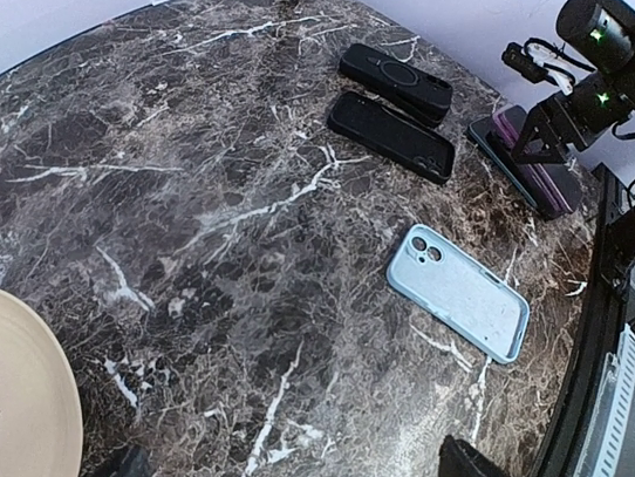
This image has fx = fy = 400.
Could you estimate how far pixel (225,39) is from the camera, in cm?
About 47.5 centimetres.

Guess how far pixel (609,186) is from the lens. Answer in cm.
That's 59.2 centimetres.

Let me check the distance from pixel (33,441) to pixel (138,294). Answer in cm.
roughly 13.5 centimetres

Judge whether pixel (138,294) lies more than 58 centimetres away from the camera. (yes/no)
no

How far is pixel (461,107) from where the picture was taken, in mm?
Depth: 542 millimetres.

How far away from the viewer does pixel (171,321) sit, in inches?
About 10.8 inches from the camera.

